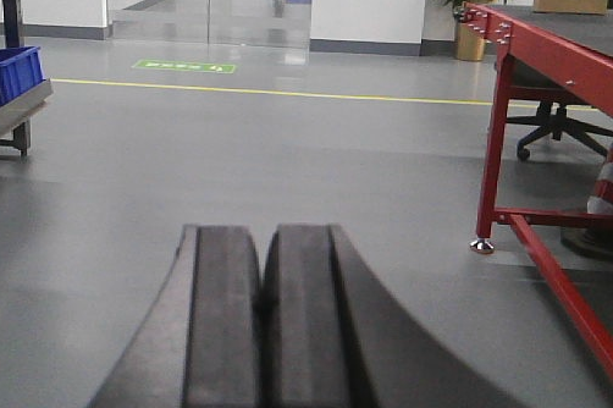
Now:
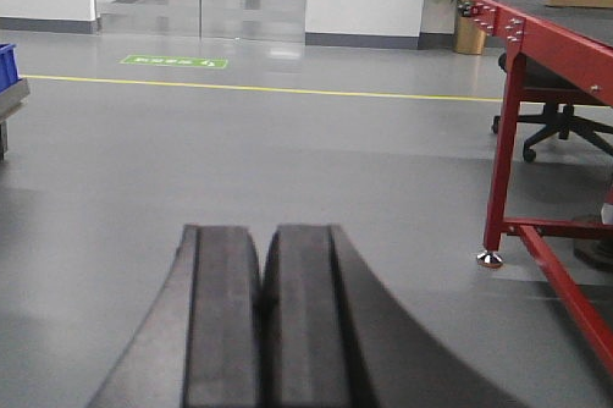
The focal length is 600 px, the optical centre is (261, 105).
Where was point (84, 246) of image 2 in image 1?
[106, 232]
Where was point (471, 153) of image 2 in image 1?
[469, 152]
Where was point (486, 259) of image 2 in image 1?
[479, 246]
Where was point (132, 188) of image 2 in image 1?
[148, 182]
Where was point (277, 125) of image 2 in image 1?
[283, 125]
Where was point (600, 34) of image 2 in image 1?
[578, 36]
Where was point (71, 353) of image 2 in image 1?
[98, 323]
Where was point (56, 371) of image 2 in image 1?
[85, 338]
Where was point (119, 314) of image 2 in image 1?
[140, 291]
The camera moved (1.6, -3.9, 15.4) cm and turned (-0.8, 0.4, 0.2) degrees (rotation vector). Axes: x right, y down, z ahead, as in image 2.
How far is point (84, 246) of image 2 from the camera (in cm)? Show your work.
In image 1: (106, 232)
Lens distortion: small
Without the rotation = (106, 232) rotated by (0.8, -0.4, -0.2) degrees = (102, 224)
Disparity in y = 224 − 246 = -22 px
Pixels from centre = 224 − 105 = 119 px
Depth = (focal length × move down − pixels from centre × move ahead) ÷ disparity = (600 × (-3.9) − 119 × 15.4) ÷ (-22) = (-2340 − 1832.6) ÷ (-22) = -4172.6 ÷ (-22) = 189.7 cm
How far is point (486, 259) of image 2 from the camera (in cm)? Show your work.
In image 1: (479, 246)
Lens distortion: small
Without the rotation = (479, 246) rotated by (0.8, -0.4, -0.2) degrees = (474, 236)
Disparity in y = 236 − 259 = -23 px
Pixels from centre = 236 − 105 = 131 px
Depth = (focal length × move down − pixels from centre × move ahead) ÷ disparity = (600 × (-3.9) − 131 × 15.4) ÷ (-23) = (-2340 − 2017.4) ÷ (-23) = -4357.4 ÷ (-23) = 189.5 cm
